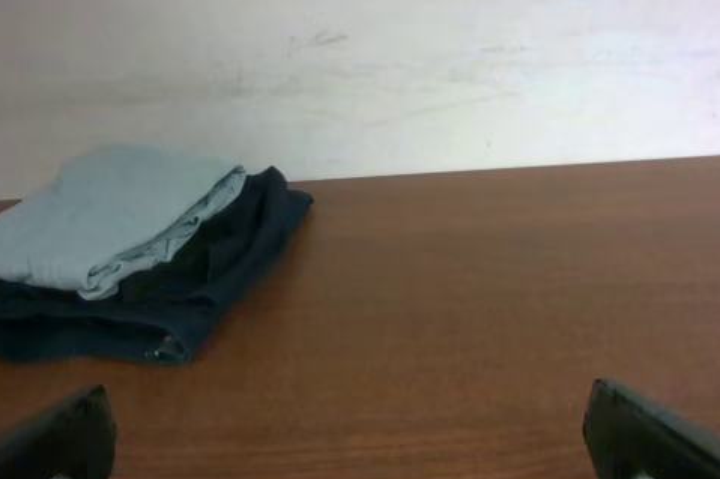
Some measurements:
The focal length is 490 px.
**Relative to the TCP, is the grey garment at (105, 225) off to the right?**
no

**Distance from the jaw tips to the grey garment along the approach axis?**
about 11.9 in

